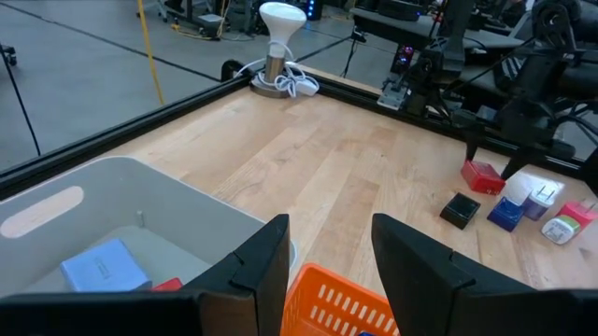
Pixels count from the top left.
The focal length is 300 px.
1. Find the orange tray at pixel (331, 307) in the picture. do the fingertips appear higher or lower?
higher
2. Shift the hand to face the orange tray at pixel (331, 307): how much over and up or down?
right 1.4 cm, down 13.1 cm
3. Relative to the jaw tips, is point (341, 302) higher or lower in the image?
lower
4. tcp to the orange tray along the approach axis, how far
9.5 cm
